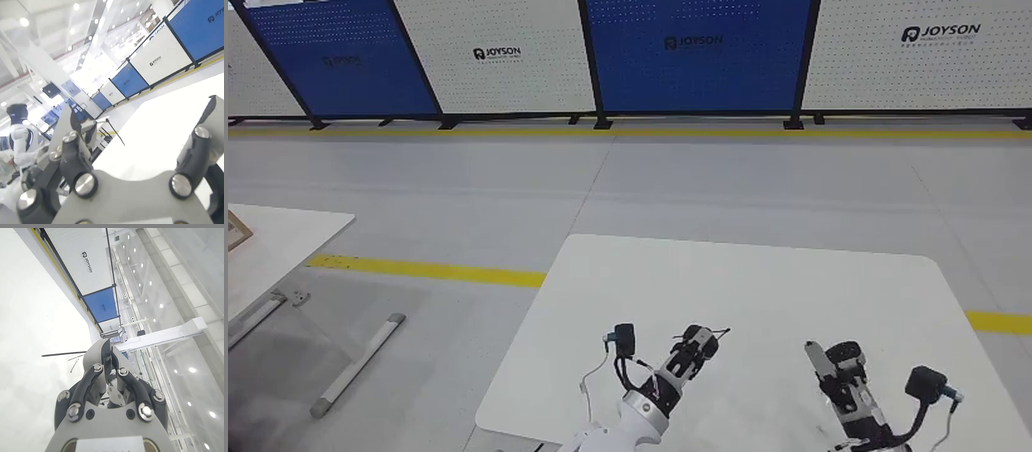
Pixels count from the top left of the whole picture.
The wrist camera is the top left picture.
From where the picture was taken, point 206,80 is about 0.4 m away.
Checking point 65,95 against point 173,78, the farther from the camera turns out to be point 65,95.
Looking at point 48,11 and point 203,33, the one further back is point 48,11.
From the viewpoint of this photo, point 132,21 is 5.5 m away.
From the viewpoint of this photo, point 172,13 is 1.8 m away.
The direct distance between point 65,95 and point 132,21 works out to 4.5 m.
